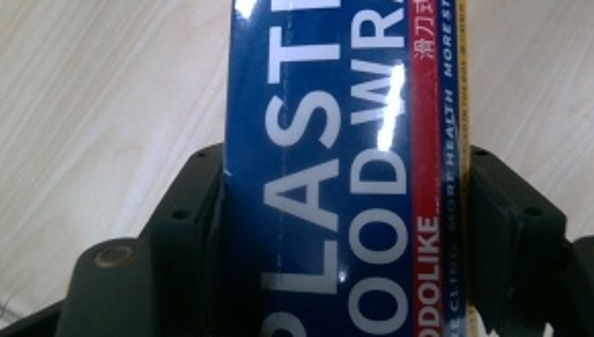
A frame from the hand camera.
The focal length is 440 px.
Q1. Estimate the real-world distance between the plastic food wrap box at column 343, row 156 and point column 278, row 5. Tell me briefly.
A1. About 35 mm apart.

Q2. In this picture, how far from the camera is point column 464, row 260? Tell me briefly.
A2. Depth: 82 mm.

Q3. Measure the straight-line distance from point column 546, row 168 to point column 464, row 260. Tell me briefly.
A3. 171 mm or so.

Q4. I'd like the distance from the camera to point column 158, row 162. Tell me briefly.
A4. Around 218 mm.

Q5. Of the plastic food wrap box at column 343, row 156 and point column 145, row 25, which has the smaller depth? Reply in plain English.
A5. Should be the plastic food wrap box at column 343, row 156.

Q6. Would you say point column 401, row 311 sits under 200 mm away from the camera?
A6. yes

